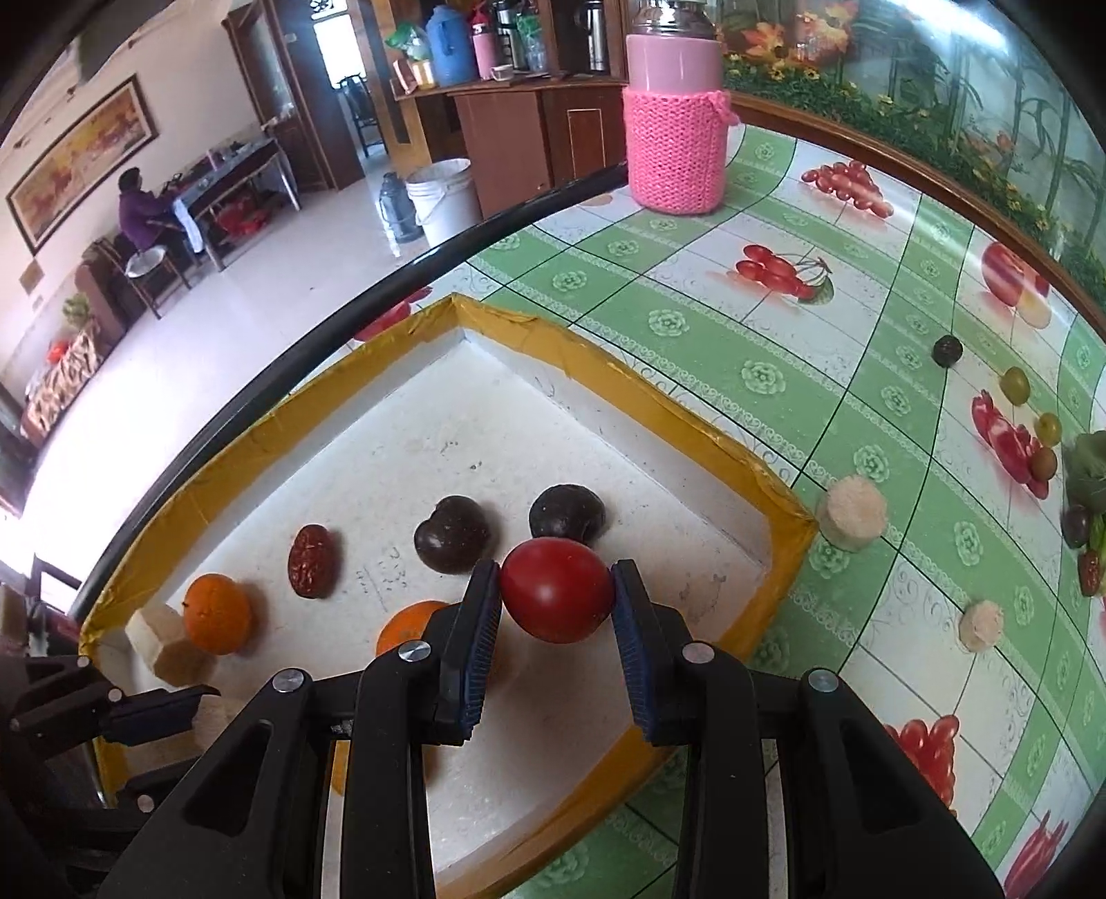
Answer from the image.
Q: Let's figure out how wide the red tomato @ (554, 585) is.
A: approximately 3.1 cm
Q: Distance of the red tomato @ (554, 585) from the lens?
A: approximately 10.3 cm
